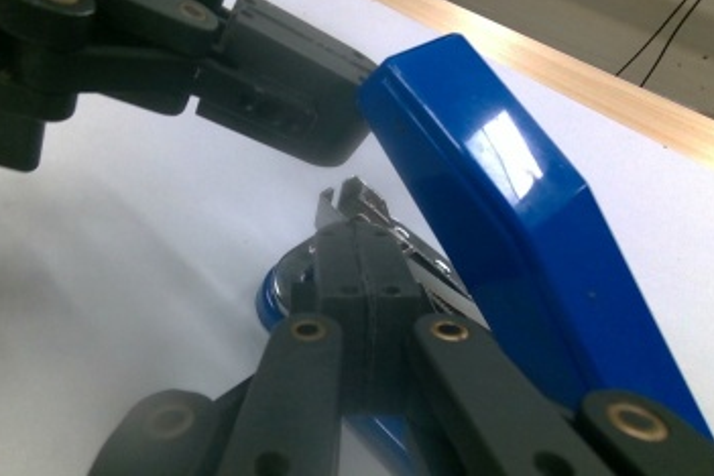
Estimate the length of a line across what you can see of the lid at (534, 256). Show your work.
True size ~ 2.9 cm
Opposite edges: (472, 294), (603, 216)
Size in the image = sqrt((603 - 472)**2 + (294 - 216)**2) = 152 px
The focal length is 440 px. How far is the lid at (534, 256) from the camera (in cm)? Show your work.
Depth = focal length * true size / size in the image = 440 * 2.9 / 152 = 8.4 cm
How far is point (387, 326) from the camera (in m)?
0.066
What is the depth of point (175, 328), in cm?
13.8
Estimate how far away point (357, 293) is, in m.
0.065
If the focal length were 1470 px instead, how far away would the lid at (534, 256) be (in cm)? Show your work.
Depth = focal length * true size / size in the image = 1470 * 2.9 / 152 = 28.0 cm
